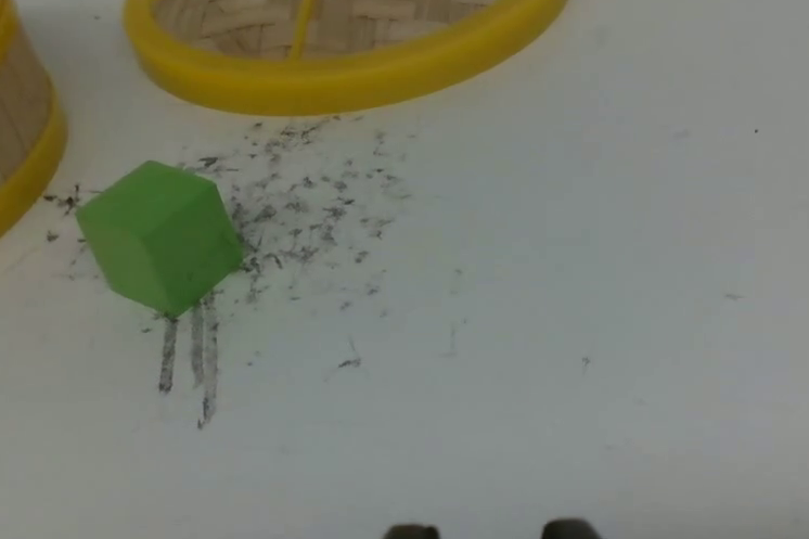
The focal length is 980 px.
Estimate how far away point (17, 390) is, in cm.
31.8
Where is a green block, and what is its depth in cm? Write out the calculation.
Location: (157, 225)
Edge pixels: (123, 178), (204, 295)
Size in pixels = √((204 − 123)² + (295 − 178)²) = 142 px
Physical size ≈ 4.7 cm
Distance = focal length × physical size / size in pixels = 980 × 4.7 / 142 = 32.4 cm
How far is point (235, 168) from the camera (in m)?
0.401
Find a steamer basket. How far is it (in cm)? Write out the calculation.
Location: (287, 24)
Edge pixels: (126, 24), (548, 24)
Size in pixels = 548 − 126 = 422 px
Physical size ≈ 20.0 cm
Distance = focal length × physical size / size in pixels = 980 × 20.0 / 422 = 46.4 cm
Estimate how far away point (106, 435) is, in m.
0.299
